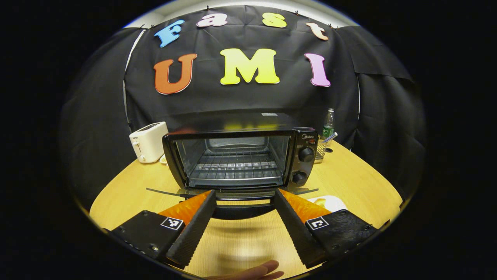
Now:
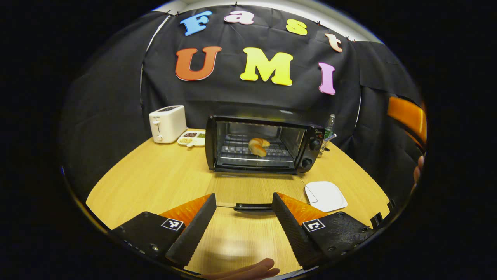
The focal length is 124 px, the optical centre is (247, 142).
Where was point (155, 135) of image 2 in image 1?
[138, 155]
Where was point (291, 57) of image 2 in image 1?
[273, 52]
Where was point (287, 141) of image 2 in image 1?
[274, 150]
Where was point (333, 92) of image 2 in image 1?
[327, 84]
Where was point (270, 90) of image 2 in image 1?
[256, 91]
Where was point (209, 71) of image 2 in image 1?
[187, 81]
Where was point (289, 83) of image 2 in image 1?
[276, 80]
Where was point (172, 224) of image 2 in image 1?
on the gripper
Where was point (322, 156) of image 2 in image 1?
[323, 160]
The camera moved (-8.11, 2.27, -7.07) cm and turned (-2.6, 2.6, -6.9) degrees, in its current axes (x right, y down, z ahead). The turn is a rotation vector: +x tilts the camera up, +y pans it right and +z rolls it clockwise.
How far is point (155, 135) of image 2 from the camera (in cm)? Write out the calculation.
Same point in image 1: (138, 155)
Lens distortion: too large to triangulate
Depth by eye ≈ 42.8 cm
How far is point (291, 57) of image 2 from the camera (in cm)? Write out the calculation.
Same point in image 1: (273, 52)
Lens distortion: too large to triangulate
Depth by eye ≈ 57.2 cm
